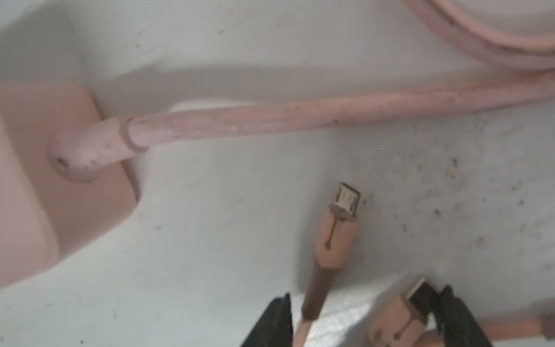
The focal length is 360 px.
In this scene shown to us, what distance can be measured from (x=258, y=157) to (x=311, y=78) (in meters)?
0.026

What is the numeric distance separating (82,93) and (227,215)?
0.050 meters

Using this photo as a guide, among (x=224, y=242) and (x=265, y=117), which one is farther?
(x=224, y=242)

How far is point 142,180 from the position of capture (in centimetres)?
12.1

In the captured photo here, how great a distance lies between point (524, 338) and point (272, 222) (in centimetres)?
7.4

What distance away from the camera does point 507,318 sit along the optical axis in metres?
0.091

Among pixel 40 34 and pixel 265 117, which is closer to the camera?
pixel 265 117

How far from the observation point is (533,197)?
7.9 centimetres

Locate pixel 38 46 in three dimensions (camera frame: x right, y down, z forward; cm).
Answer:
(-6.7, -3.6, 11.9)

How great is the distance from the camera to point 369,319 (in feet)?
0.351

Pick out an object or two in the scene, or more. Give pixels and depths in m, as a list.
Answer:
- USB-C connector [395,329]: 0.099 m
- micro-USB connector [336,230]: 0.099 m

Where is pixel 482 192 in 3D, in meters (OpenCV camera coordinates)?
(0.052, 0.005, 0.084)

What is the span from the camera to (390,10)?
0.079 m

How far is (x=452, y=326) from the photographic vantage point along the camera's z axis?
0.273 feet

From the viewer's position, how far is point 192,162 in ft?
0.372

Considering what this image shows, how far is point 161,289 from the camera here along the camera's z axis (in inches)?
5.18

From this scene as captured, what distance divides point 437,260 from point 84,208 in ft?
0.301
